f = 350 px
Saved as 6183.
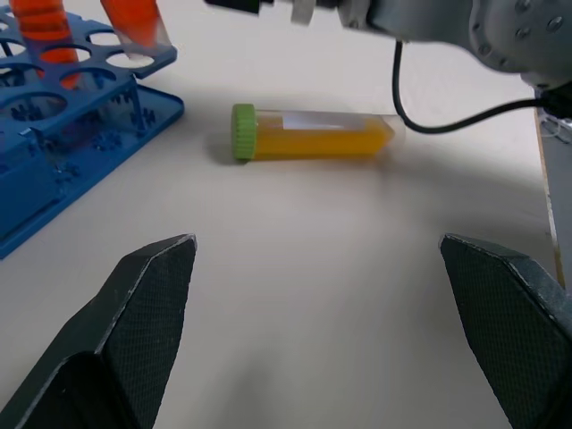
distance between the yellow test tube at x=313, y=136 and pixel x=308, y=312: 11.9 cm
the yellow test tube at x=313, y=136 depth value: 23.0 cm
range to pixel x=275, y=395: 13.4 cm
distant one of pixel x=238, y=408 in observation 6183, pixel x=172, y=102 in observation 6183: Pixel x=172, y=102 in observation 6183
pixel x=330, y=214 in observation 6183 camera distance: 20.8 cm
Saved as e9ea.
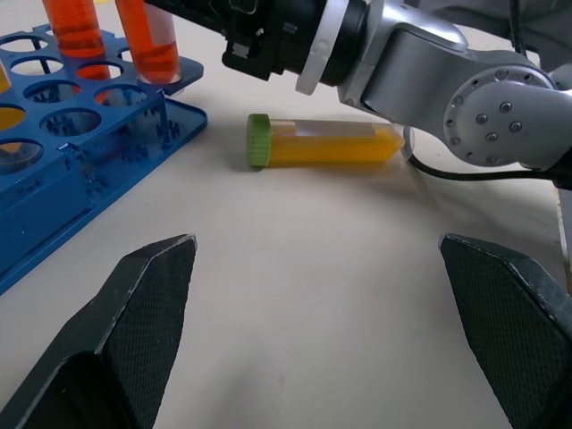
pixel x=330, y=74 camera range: 19.6 cm
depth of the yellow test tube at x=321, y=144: 23.2 cm
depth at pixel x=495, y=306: 7.5 cm
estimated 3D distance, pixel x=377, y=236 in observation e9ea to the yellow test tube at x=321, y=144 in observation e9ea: 7.0 cm
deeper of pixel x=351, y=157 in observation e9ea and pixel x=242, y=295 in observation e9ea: Pixel x=351, y=157 in observation e9ea
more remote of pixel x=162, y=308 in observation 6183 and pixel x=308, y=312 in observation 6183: Pixel x=308, y=312 in observation 6183
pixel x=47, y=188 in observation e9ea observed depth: 16.3 cm
